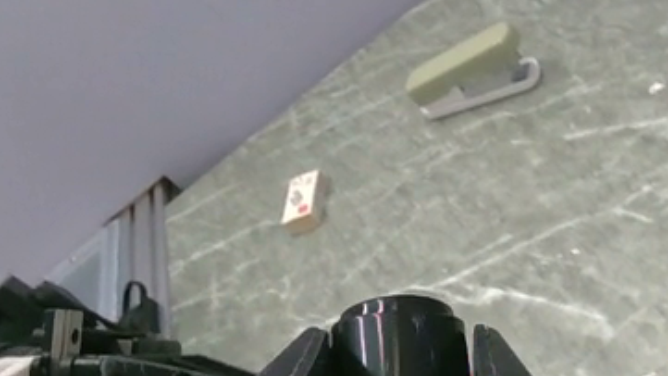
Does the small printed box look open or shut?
Shut
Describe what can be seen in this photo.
A green and grey stapler and a small box with a printed white face lie on a grey-green marbled surface. A shiny black rounded object is at the bottom edge, with dark gripper parts on either side of it. A plain pale purple-grey area fills the upper left, and there are dark cables and equipment at the lower left.
Fingertips to the point @ column 402, row 349: how far? Answer in a sentence.
The fingertips are 1.2 cm from the point @ column 402, row 349.
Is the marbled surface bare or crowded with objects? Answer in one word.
Bare
